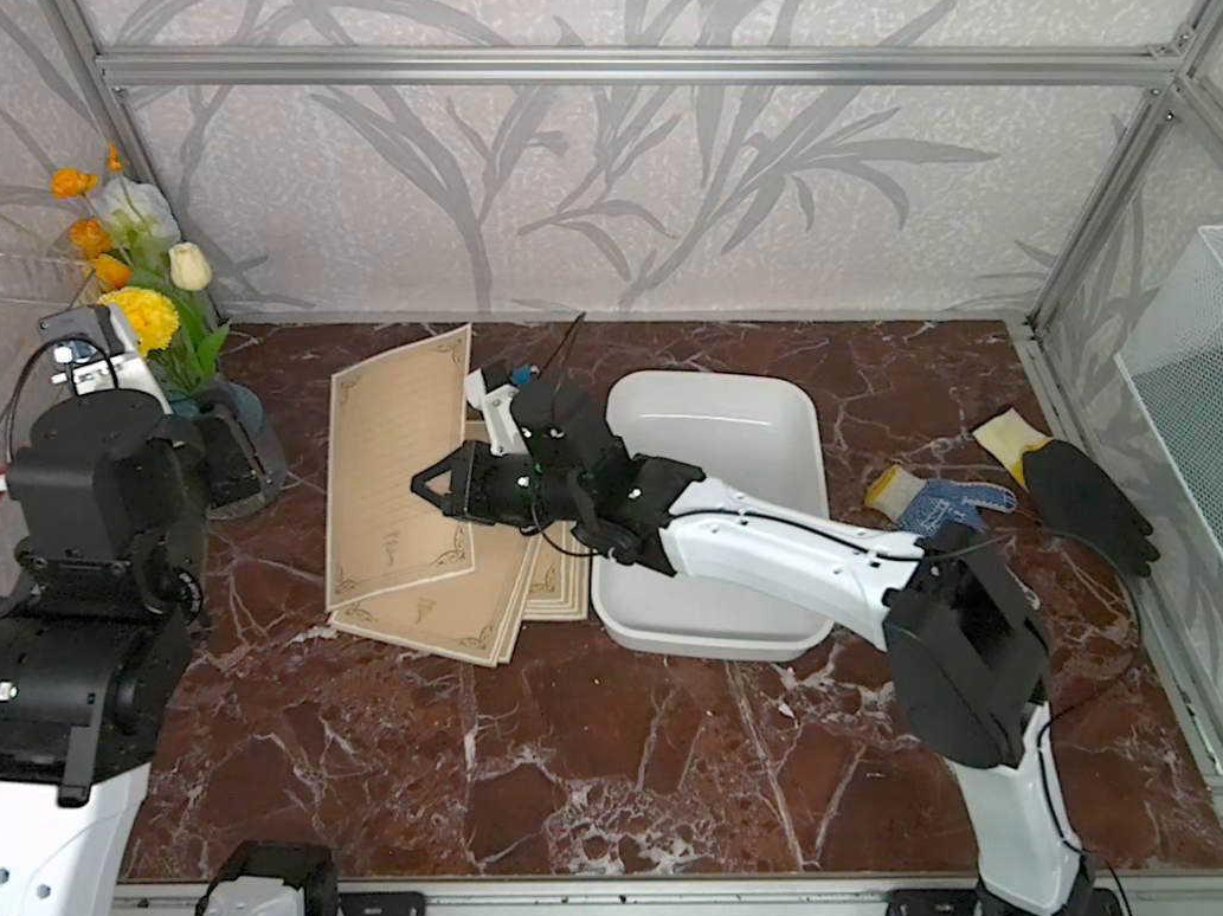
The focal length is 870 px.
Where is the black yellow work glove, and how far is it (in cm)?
(1101, 527), 100.6 cm
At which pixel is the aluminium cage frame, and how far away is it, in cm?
(1172, 72), 95.7 cm
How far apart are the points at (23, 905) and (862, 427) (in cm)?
96.7
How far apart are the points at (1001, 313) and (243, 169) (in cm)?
105.1
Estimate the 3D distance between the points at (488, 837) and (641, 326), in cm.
67.8
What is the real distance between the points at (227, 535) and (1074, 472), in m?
1.015
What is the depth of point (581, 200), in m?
1.133
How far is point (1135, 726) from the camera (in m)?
0.876
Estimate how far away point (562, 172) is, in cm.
109.1
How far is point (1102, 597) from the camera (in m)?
0.968
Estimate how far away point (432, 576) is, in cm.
76.9
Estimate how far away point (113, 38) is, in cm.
94.8
